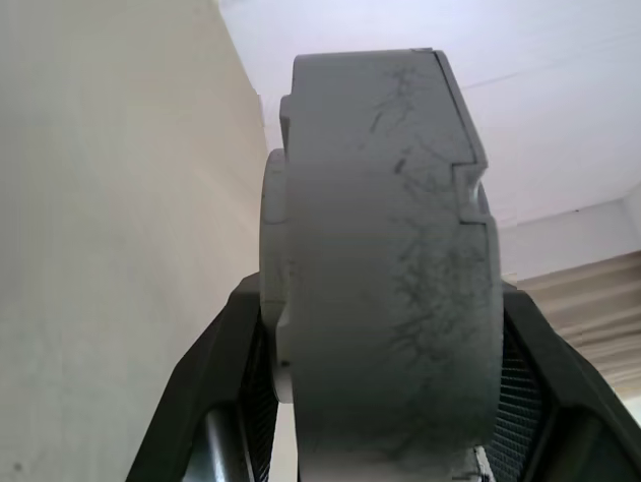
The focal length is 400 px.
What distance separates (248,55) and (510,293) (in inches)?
31.44

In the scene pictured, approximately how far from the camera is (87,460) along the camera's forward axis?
0.157m

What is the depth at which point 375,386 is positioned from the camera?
0.197ft

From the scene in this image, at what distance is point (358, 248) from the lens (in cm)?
6.2

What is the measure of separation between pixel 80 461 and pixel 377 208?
0.163 m

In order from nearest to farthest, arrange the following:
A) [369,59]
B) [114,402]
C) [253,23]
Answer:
[369,59], [114,402], [253,23]

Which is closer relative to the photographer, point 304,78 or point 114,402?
point 304,78

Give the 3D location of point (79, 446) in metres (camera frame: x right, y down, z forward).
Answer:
(-0.094, 0.081, 0.155)

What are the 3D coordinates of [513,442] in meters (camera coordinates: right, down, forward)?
(0.031, 0.033, 0.064)

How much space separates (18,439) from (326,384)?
0.132m

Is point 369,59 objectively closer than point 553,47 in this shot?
Yes

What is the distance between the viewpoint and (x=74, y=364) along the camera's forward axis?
0.165 m

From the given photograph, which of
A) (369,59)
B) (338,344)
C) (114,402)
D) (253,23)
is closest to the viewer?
(338,344)

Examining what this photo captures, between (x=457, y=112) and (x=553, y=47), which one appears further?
(x=553, y=47)

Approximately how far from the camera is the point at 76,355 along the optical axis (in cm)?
16.7

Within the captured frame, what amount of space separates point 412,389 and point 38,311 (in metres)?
0.156

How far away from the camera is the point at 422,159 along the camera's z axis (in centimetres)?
6.7

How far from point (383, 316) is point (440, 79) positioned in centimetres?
4.8

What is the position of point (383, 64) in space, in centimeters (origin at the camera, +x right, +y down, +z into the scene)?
(1.3, -3.5, 8.0)

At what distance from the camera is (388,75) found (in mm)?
78

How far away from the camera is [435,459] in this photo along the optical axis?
0.208 ft

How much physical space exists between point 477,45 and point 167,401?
2.871 feet

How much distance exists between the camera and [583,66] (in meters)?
0.841
